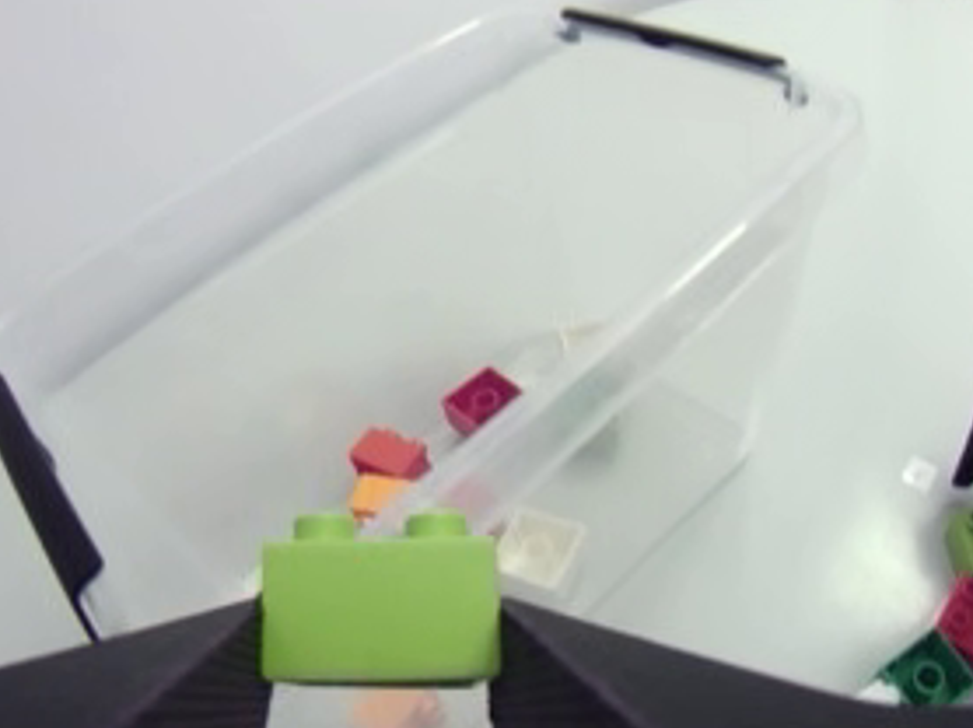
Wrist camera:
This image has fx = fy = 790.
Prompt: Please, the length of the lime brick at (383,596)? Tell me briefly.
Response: The longest measurement of the lime brick at (383,596) is around 1.2 inches.

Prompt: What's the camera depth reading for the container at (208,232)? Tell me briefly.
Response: From the viewpoint of this photo, the container at (208,232) is 11.6 inches away.

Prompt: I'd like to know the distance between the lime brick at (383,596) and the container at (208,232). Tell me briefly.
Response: The Euclidean distance from the lime brick at (383,596) to the container at (208,232) measures 8.9 inches.

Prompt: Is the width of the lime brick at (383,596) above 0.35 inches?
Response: yes

